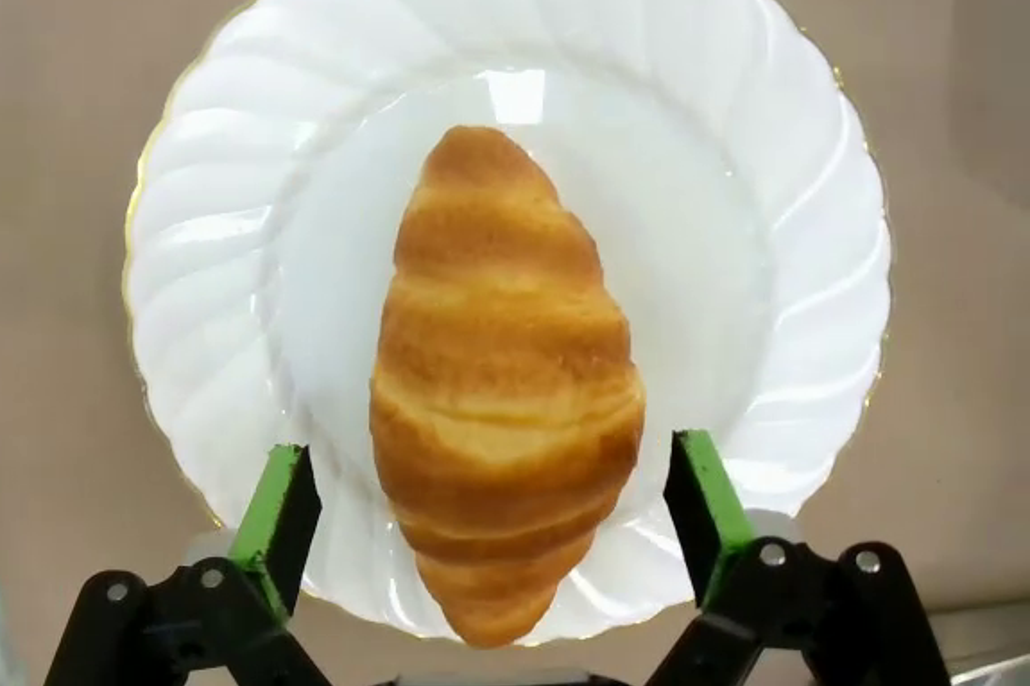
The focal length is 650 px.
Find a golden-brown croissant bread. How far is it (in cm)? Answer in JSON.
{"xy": [506, 389], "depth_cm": 13.8}
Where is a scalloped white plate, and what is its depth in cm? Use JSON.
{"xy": [690, 124], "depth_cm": 16.2}
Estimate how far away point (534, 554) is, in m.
0.150
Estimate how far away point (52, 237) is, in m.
0.184
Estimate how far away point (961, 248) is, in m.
0.173
